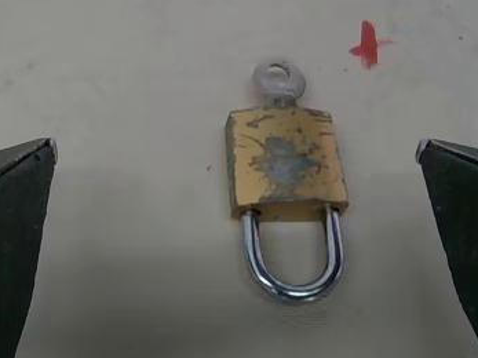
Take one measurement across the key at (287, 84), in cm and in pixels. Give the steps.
True size ≈ 1.3 cm
Edge pixels: (254, 84), (305, 84)
Apparent size = 305 - 254 = 51 px
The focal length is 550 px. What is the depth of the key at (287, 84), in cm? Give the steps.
Depth = focal length * true size / apparent size = 550 * 1.3 / 51 = 14.0 cm
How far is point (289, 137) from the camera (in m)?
0.12
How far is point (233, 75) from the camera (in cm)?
13.9
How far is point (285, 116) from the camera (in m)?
0.12
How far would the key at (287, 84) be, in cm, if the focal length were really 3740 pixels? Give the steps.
Depth = focal length * true size / apparent size = 3740 * 1.3 / 51 = 95.3 cm
